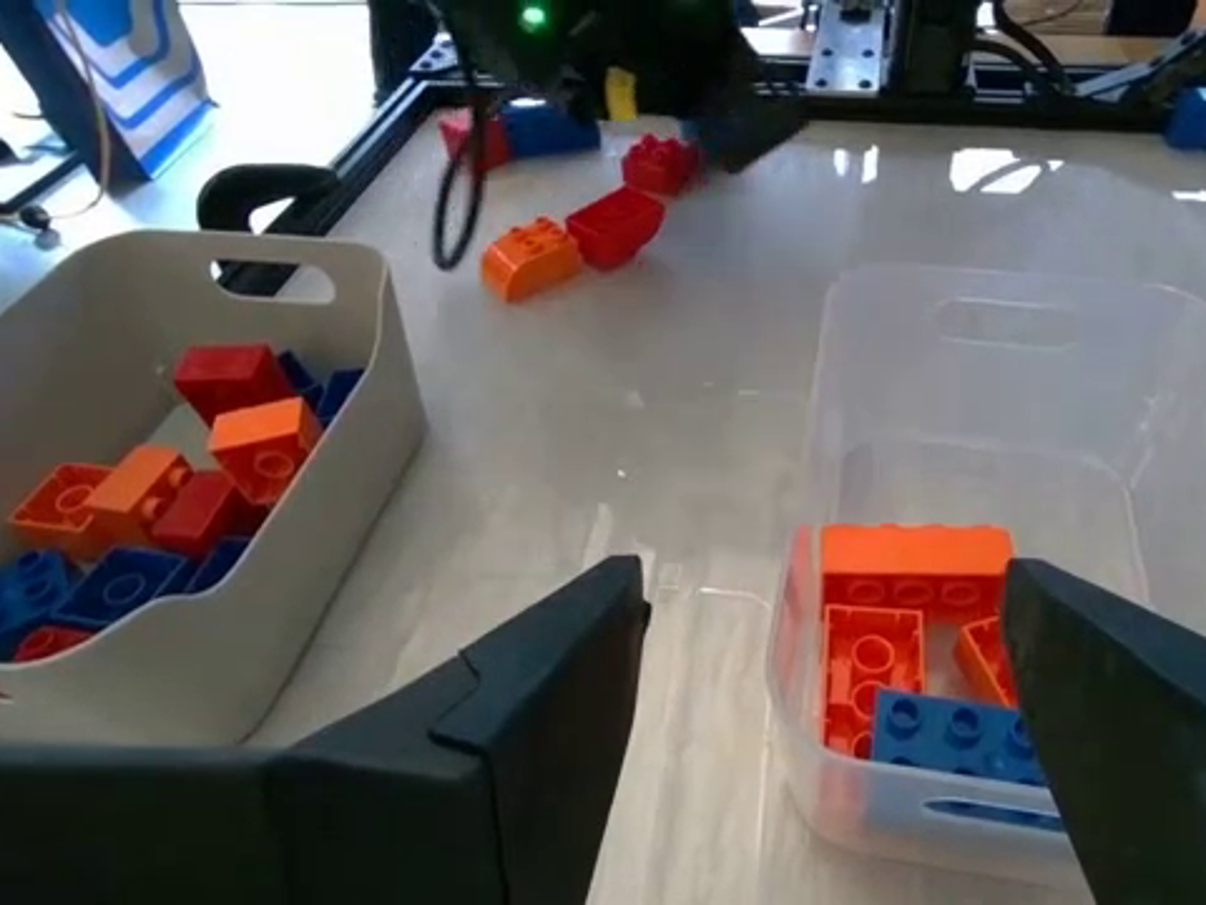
Does the red block at (614, 224) measure less than 8cm from side to side? True or false?
True
What's the grasp width for the orange block at (531, 260)? Roughly is fine.
4cm
Let me know the length of the orange block at (531, 260). Roughly is fine.
5cm
